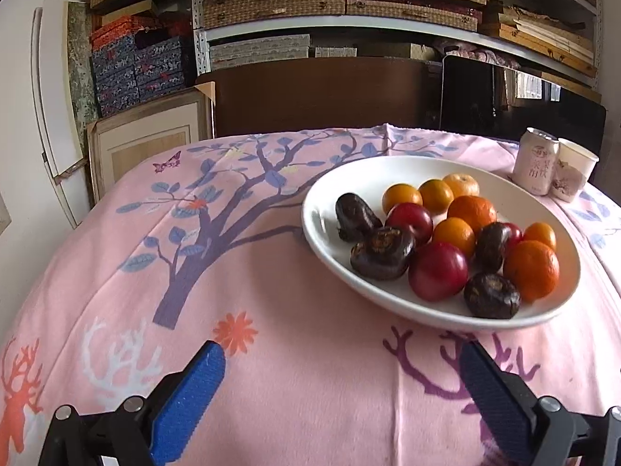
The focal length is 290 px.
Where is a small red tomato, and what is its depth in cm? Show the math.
Pixel: (414, 216)
Opposite edges: (392, 208), (432, 233)
Size in the image = sqrt((432 - 392)^2 + (233 - 208)^2) = 47 px
Real size ≈ 3.6 cm
Distance from the camera = focal length * real size / size in the image = 290 * 3.6 / 47 = 22.2 cm
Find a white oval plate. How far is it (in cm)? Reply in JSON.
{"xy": [367, 178], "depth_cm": 30.3}
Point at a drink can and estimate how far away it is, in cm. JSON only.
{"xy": [538, 146], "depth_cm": 30.5}
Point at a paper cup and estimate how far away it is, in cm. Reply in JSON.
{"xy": [575, 163], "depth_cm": 29.4}
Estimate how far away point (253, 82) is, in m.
0.891
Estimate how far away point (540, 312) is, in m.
0.163
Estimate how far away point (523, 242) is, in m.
0.184
